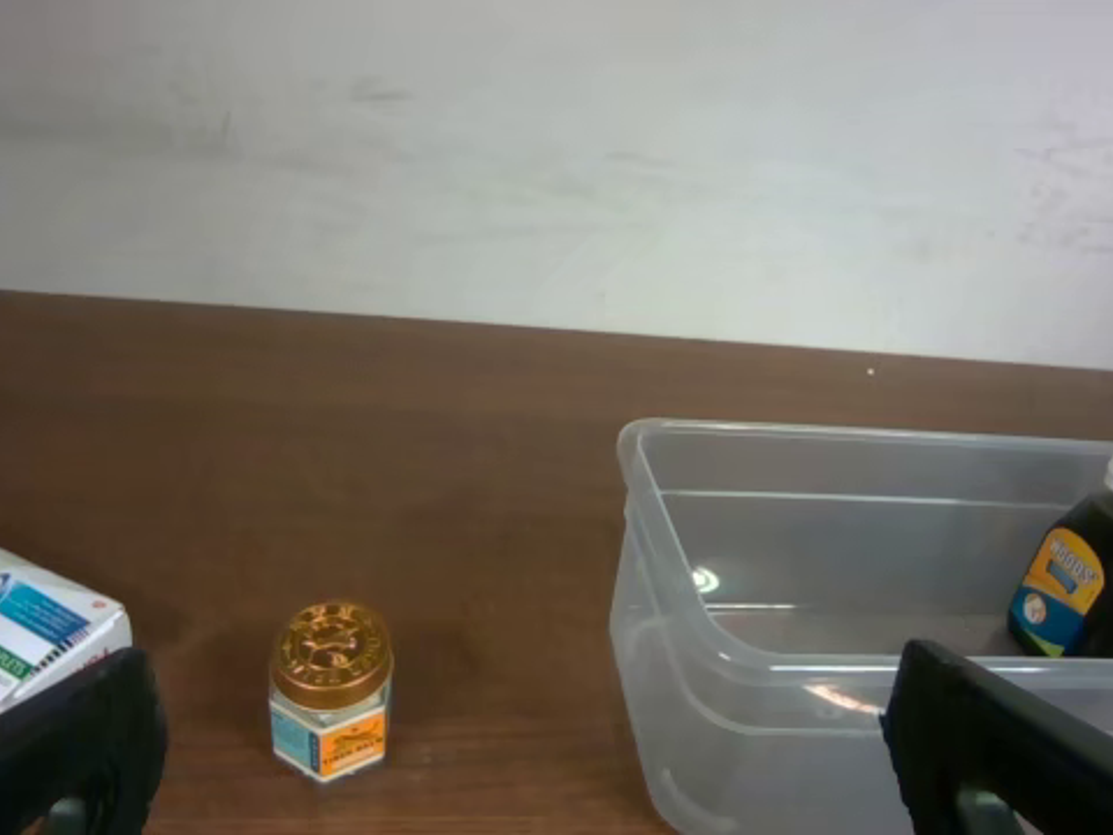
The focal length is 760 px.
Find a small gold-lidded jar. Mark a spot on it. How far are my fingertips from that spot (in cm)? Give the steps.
Where the fingertips would meet: pixel (527, 685), depth ≈ 9.5 cm
Small gold-lidded jar: pixel (332, 648), depth ≈ 24.6 cm
Ahead = object depth − fingertip depth = 24.6 − 9.5 = 15.1 cm
Right of the fingertips ≈ -6.5 cm
Down from the fingertips ≈ 4.1 cm
Distance = √(ahead² + right² + down²) = √(15.1² + (-6.5)² + 4.1²) = 16.9 cm
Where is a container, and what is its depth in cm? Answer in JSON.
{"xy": [826, 543], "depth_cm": 34.8}
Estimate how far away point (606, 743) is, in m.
0.29
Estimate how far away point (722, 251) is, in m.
0.62
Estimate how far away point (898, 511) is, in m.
0.34
